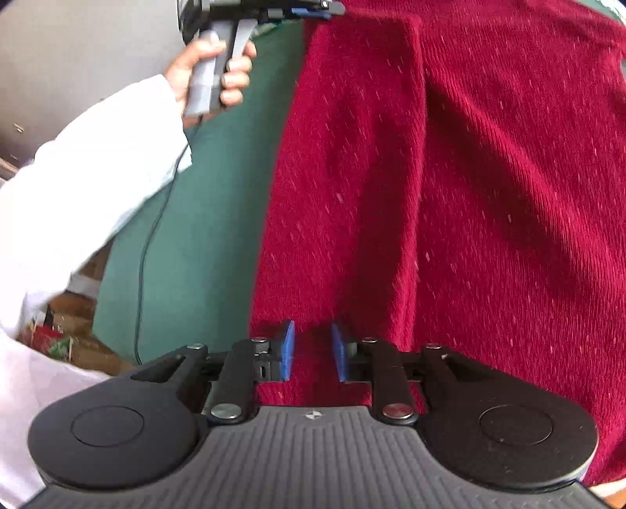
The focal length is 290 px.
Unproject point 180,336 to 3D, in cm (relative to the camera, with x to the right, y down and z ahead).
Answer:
(-13.0, 7.2, 24.6)

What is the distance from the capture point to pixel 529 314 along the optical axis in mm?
136

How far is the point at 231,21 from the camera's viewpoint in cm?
20.4

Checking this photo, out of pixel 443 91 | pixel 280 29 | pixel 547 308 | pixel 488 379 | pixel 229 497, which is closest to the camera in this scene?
pixel 229 497

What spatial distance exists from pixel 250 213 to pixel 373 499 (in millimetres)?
241

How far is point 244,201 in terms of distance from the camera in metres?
0.26

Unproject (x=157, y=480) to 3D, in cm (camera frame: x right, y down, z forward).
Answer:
(-2.7, 3.7, 3.3)

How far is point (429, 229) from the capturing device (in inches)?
6.53

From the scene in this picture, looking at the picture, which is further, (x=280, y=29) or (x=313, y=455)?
(x=280, y=29)

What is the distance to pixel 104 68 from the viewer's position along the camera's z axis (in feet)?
1.73

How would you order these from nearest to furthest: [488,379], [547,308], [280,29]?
[488,379], [547,308], [280,29]

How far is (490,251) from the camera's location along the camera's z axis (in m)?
0.15

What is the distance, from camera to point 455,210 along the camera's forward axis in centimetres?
16.3

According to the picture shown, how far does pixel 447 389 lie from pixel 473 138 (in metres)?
0.17

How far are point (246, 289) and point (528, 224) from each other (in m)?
0.21

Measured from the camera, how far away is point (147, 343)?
0.875ft

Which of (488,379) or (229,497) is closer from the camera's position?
(229,497)

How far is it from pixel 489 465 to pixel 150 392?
0.250ft

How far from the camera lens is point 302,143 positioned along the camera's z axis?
7.89 inches

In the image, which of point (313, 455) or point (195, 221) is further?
point (195, 221)

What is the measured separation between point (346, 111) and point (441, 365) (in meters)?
0.19

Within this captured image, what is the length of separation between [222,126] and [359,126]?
226 mm

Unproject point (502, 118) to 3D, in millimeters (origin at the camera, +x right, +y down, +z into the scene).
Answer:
(129, -98, 156)
